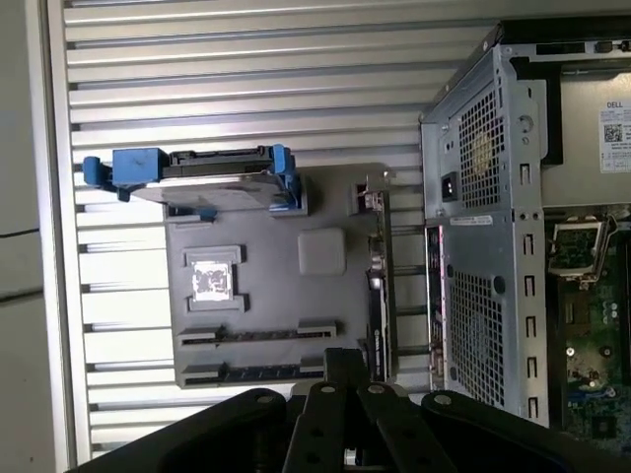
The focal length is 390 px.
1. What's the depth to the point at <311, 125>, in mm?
approx. 378mm
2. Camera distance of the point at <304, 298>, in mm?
approx. 372mm
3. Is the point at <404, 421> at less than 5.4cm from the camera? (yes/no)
no
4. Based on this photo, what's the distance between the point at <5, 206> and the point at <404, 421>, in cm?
approx. 144.4cm
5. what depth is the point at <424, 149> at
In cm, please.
approx. 37.0cm
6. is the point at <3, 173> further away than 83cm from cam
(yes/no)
yes
